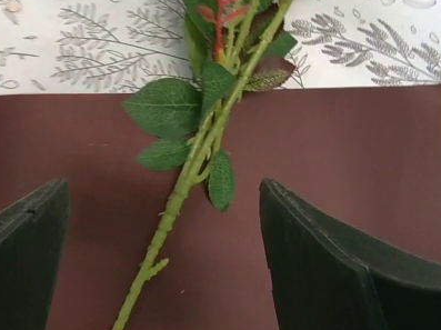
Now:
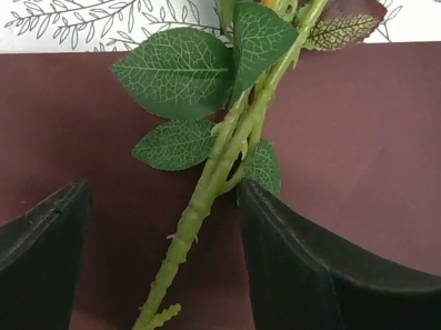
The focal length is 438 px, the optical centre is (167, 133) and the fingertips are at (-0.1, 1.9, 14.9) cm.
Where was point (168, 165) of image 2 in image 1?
[160, 167]
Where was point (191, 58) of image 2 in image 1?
[174, 97]
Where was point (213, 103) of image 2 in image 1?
[189, 127]
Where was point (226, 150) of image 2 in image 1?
[197, 154]
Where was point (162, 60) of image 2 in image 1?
[155, 99]
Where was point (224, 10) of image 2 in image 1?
[195, 67]
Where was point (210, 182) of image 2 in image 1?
[187, 176]
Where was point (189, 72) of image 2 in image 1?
[173, 106]
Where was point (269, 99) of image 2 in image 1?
[224, 121]
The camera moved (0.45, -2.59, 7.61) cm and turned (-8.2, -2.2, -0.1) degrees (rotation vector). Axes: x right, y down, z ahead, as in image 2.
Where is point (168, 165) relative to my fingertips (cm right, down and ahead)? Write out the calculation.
Match in image 1: (160, 167)
Lens distortion: small
With the camera's turn undone = (160, 167) rotated by (8.2, 2.2, 0.1) degrees = (177, 104)
Shift in y = 104 - 165 = -61 px
Pixels from centre = 104 - 133 = -29 px
Depth = (focal length × move down - pixels from centre × move ahead) / shift = (438 × (-2.59) - (-29) × 7.61) / (-61) = (-1134.42 - (-220.69)) / (-61) = -913.73 / (-61) = 15.0 cm
Right of the camera = (x - centre x) × depth / focal length = (168 - 167) × 15.0 / 438 = 0.0 cm
Down from the camera = (y - centre y) × depth / focal length = (165 - 133) × 15.0 / 438 = 1.1 cm
Offset = (right, down, depth) - fingertips = (0.0, 1.1, 15.0) - (-0.1, 1.9, 14.9) = (0.1, -0.8, 0.1) cm
If I closed now, would that point be between the fingertips? maybe
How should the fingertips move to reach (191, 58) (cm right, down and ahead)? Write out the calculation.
Match in image 1: (174, 97)
Lens distortion: small
With the camera's turn undone = (174, 97) rotated by (8.2, 2.2, 0.1) degrees = (191, 33)
Shift in y = 33 - 58 = -25 px
Pixels from centre = 33 - 133 = -100 px
Depth = (focal length × move down - pixels from centre × move ahead) / shift = (438 × (-2.59) - (-100) × 7.61) / (-25) = (-1134.42 - (-761)) / (-25) = -373.42 / (-25) = 14.9 cm
Right of the camera = (x - centre x) × depth / focal length = (191 - 167) × 14.9 / 438 = 0.8 cm
Down from the camera = (y - centre y) × depth / focal length = (58 - 133) × 14.9 / 438 = -2.6 cm
Offset = (right, down, depth) - fingertips = (0.8, -2.6, 14.9) - (-0.1, 1.9, 14.9) = (0.9, -4.5, 0.0) cm
If I closed now, would that point be between the fingertips? no
